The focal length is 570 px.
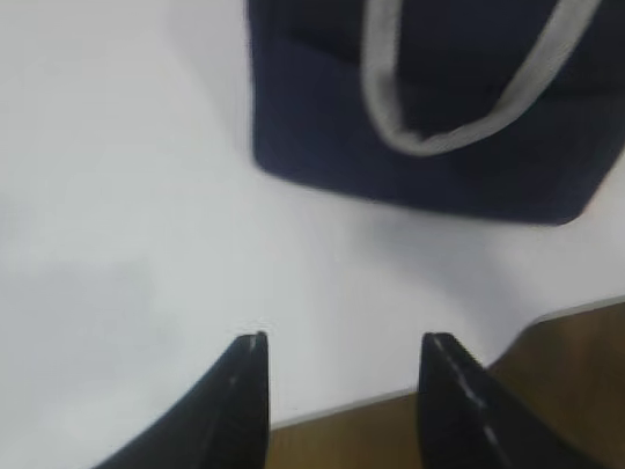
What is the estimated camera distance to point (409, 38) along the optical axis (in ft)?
0.703

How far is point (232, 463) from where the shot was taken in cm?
8.6

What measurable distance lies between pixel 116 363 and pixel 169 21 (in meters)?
0.218

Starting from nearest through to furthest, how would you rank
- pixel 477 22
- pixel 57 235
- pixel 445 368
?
1. pixel 445 368
2. pixel 477 22
3. pixel 57 235

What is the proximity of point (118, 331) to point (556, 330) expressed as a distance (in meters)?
0.211

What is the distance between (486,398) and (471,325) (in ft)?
0.631

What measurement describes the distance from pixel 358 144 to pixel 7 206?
0.575 ft

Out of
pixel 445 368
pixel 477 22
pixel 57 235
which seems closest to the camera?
pixel 445 368

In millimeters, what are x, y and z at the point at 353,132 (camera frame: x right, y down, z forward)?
(18, -45, 251)

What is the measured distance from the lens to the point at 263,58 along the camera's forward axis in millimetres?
239

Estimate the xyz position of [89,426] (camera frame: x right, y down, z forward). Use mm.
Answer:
(-91, 78, 239)

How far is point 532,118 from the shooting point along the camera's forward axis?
232 mm

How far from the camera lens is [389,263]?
0.286m

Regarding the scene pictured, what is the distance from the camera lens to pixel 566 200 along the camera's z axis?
275mm

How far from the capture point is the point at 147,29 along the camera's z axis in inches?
14.03

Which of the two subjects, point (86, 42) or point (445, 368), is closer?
point (445, 368)

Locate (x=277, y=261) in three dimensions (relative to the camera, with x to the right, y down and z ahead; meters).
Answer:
(-0.017, 0.013, 0.283)

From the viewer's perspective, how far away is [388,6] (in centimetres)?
20.4

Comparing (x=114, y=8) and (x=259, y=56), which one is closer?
(x=259, y=56)

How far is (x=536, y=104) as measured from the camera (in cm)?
22.7

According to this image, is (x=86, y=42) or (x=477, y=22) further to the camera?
(x=86, y=42)

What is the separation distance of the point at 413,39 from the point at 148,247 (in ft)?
0.519

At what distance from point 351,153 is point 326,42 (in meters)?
0.056
